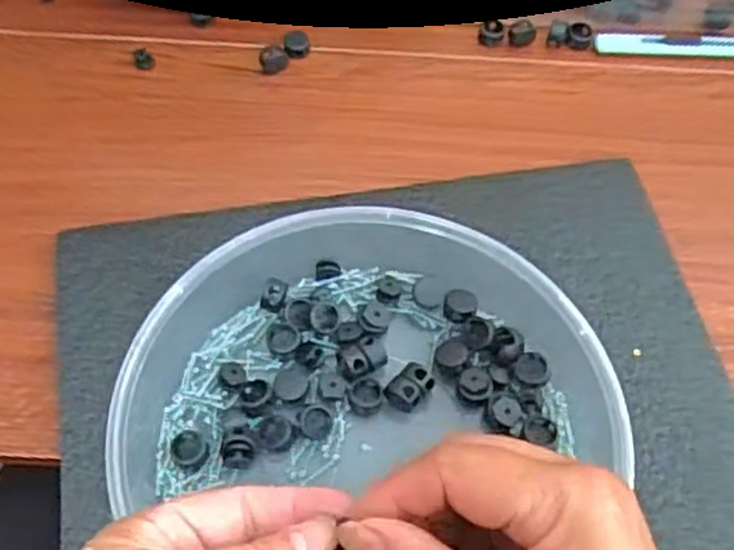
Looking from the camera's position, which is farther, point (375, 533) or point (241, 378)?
point (241, 378)

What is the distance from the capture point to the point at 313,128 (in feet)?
1.818

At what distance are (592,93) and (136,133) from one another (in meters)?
0.307

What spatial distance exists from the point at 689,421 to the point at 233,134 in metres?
0.322

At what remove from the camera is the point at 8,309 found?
448 millimetres

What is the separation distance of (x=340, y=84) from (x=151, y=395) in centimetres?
27.3

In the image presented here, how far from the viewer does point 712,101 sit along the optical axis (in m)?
0.577

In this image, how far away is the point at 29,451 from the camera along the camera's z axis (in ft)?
1.342

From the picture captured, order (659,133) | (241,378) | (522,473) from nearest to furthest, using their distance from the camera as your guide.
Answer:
(522,473)
(241,378)
(659,133)

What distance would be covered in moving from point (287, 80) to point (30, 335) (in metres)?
0.245

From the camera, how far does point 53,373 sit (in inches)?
16.72

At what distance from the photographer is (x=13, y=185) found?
492mm

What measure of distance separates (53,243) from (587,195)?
0.316 m

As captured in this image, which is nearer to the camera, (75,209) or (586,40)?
(75,209)

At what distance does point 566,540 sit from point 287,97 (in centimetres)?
39.4

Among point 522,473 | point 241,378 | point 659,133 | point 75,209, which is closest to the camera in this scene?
point 522,473

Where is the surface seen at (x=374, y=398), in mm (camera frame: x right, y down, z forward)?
(3, 62, 418)

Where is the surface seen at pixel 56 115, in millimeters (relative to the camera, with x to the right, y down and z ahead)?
(-200, -103, 528)

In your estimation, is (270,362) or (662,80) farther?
(662,80)

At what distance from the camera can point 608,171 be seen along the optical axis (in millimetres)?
520

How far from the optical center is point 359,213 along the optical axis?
44.1cm

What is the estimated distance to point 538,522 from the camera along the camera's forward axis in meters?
0.240

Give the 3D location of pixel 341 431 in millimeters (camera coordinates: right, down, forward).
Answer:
(-12, 76, 406)
